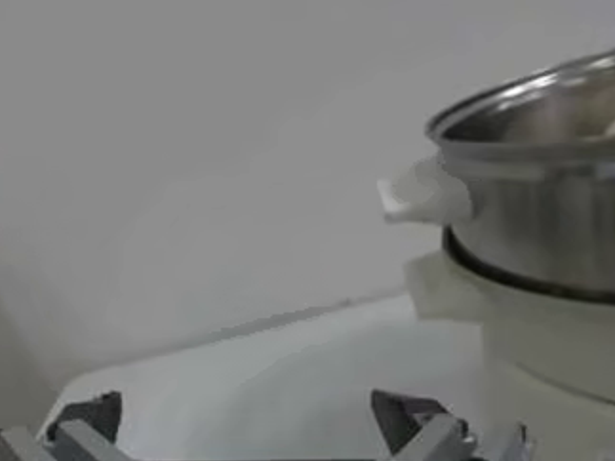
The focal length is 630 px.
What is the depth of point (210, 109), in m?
0.669
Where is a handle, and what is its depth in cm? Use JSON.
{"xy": [423, 195], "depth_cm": 33.6}
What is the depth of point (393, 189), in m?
0.363
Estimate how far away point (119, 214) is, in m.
0.713
